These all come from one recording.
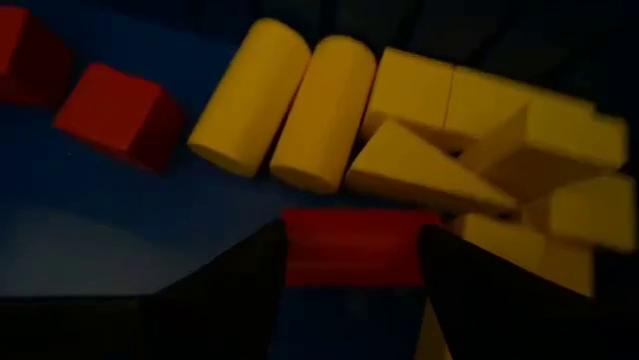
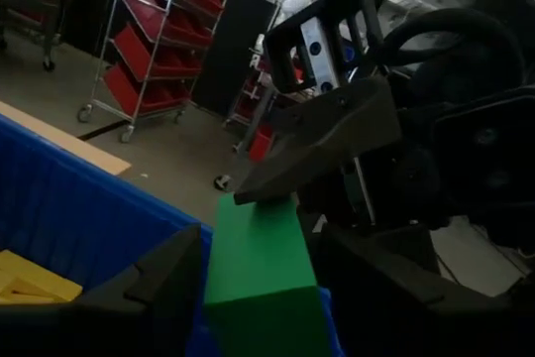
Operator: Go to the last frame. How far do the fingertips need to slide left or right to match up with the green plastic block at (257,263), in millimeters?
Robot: 3mm to the left
